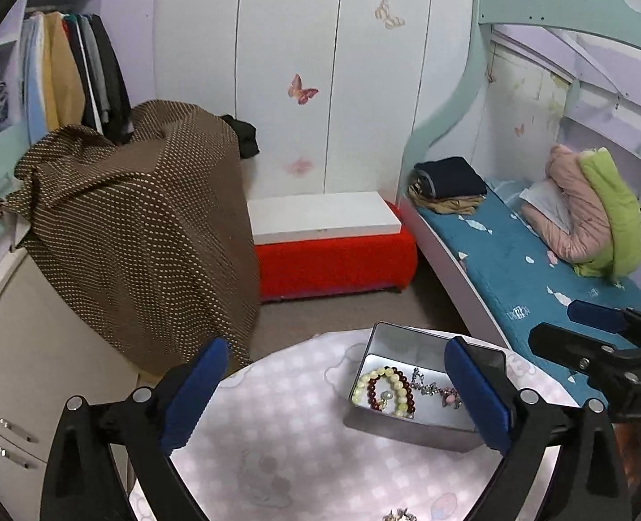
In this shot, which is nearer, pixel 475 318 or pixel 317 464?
pixel 317 464

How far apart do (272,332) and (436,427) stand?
1.02 m

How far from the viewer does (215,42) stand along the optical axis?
766mm

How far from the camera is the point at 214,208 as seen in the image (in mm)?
640

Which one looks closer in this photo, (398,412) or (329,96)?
(398,412)

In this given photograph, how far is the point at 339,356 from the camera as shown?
302mm

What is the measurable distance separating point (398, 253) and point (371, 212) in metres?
0.21

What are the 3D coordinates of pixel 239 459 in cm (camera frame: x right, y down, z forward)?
(-8.2, 19.2, 20.8)

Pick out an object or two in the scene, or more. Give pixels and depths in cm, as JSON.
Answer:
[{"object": "teal cover", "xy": [515, 259], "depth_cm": 87.5}, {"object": "brown dotted cloth", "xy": [148, 223], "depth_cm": 41.5}, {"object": "tin", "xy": [408, 430], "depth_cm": 19.6}]

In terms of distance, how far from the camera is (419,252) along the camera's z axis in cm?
129.2

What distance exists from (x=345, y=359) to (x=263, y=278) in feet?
2.76

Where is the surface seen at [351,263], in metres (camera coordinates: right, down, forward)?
(0.126, 0.012, 1.128)

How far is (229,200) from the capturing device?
739 millimetres

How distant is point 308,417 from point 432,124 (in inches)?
50.52

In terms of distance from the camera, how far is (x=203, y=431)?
225 millimetres

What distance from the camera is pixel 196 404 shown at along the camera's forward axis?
0.08 meters

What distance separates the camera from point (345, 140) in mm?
1139

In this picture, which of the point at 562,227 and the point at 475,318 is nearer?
the point at 475,318
